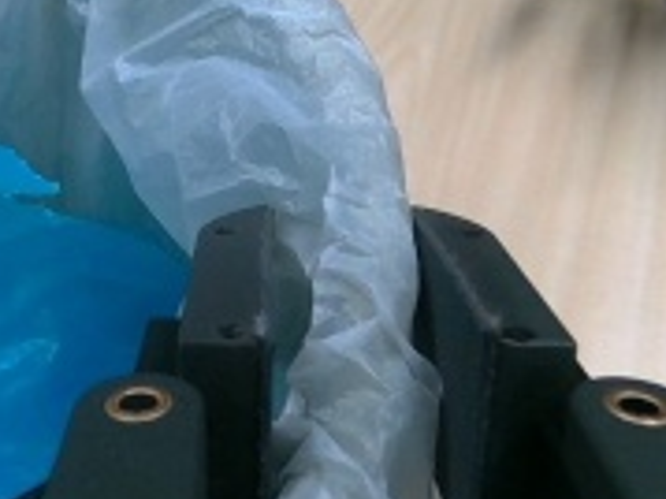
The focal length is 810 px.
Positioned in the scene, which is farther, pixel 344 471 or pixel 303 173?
pixel 303 173

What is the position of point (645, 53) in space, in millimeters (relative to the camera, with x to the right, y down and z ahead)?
(166, -105, 443)

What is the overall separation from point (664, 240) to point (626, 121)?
0.252 ft

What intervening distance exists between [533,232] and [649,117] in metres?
0.10

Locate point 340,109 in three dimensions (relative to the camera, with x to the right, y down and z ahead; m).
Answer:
(0.001, -0.020, 0.115)

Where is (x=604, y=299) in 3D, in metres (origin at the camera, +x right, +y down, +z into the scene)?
(0.110, 0.020, 0.341)

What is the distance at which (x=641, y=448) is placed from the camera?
6.6cm

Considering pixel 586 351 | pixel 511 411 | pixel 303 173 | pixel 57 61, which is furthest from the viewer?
pixel 586 351

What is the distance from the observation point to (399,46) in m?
0.44

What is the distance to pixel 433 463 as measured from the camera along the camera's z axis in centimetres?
8.9

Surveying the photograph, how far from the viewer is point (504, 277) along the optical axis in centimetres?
8.7

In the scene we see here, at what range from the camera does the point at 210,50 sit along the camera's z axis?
13.3 cm

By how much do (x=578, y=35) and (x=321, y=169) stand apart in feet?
1.26

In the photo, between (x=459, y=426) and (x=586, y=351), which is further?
(x=586, y=351)

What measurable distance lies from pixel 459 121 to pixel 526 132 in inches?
1.29

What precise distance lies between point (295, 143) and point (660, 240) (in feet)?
0.95

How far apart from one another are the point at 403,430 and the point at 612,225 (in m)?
0.31

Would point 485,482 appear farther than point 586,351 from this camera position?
No

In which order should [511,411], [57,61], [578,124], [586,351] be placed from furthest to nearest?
[578,124], [586,351], [57,61], [511,411]

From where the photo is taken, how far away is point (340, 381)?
0.09 metres

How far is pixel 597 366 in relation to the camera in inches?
12.66

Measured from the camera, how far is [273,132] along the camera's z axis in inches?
4.55

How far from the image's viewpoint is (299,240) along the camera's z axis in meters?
0.11
